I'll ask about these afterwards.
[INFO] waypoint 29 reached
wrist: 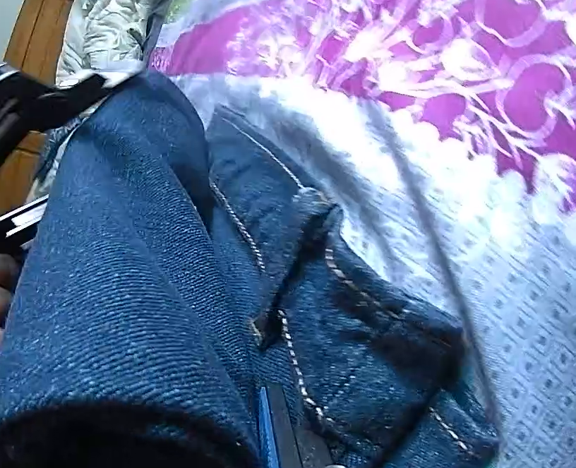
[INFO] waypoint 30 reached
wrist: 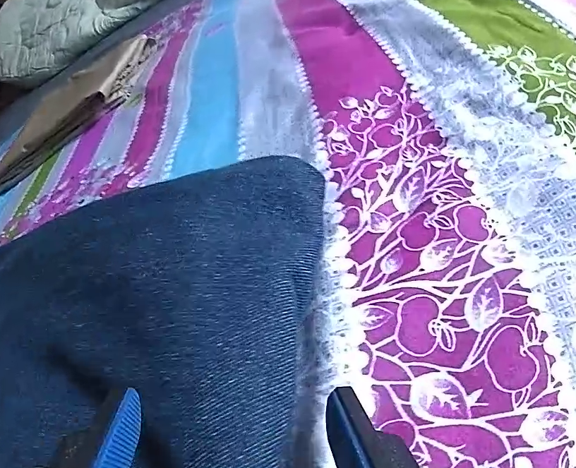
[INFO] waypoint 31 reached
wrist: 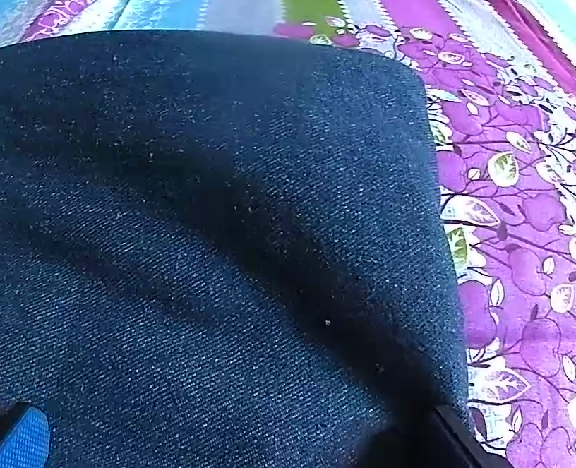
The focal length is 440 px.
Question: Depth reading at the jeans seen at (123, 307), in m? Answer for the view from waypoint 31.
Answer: 0.118

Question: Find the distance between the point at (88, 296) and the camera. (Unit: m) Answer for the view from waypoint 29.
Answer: 0.082

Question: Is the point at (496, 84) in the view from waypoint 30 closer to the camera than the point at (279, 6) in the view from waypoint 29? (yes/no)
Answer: Yes

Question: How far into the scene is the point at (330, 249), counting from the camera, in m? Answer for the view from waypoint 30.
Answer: 0.188

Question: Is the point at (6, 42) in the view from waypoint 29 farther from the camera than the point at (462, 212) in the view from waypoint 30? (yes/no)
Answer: Yes

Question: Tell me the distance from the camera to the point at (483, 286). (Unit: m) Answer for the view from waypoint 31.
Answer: 0.160

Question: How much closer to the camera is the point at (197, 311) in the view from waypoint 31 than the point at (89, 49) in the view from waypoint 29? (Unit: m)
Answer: 1.198

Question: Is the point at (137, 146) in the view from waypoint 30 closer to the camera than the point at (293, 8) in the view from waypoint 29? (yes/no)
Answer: No

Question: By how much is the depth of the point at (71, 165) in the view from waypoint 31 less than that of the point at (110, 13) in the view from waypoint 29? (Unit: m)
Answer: 1.154

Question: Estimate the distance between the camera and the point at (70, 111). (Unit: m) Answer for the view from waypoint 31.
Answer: 0.133

